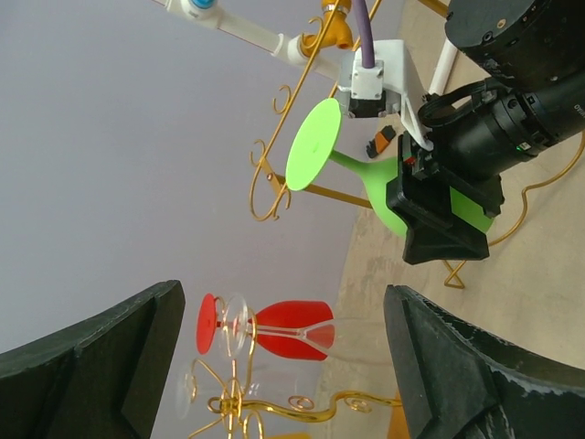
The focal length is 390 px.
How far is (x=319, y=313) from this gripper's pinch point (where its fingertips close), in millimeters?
395

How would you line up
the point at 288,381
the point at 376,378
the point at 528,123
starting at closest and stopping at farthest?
the point at 528,123, the point at 376,378, the point at 288,381

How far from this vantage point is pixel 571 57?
189mm

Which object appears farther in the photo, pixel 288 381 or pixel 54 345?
pixel 288 381

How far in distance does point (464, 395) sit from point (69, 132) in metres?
0.693

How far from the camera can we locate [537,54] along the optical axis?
0.186 meters

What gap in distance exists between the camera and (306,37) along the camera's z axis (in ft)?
1.724

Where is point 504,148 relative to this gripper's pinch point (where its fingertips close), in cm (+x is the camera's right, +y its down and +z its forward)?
(14.0, -7.1, 10.0)

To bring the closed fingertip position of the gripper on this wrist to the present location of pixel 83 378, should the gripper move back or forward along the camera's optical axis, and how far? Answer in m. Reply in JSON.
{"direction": "back", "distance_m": 0.066}

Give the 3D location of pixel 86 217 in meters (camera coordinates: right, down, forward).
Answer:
(-0.336, -0.004, 0.645)

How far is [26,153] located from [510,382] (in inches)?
28.00

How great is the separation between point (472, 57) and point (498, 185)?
12.7 cm

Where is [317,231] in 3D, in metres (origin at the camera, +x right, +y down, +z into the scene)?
(0.052, 0.026, 0.816)

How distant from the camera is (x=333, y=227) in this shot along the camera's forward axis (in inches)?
32.64

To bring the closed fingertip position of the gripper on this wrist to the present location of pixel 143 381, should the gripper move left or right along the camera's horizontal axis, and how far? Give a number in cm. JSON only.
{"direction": "left", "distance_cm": 3.9}

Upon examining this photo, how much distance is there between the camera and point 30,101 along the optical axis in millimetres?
602

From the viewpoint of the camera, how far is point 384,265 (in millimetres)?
729

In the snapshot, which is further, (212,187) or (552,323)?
(212,187)

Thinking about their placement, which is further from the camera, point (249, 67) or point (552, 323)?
point (249, 67)

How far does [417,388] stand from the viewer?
110 mm

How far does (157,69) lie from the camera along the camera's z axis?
66.8 cm

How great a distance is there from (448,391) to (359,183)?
77.8 centimetres

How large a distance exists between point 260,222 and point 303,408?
379mm

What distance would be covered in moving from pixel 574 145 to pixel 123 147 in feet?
2.161

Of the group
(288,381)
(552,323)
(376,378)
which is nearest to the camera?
(552,323)

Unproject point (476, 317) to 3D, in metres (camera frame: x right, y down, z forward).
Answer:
(0.259, 0.138, 0.543)

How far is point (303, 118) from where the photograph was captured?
0.782 meters
